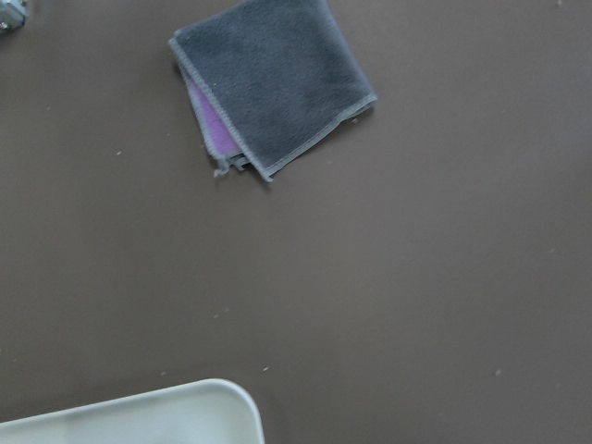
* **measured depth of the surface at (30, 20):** 36 cm
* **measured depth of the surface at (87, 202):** 34 cm
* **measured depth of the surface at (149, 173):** 34 cm
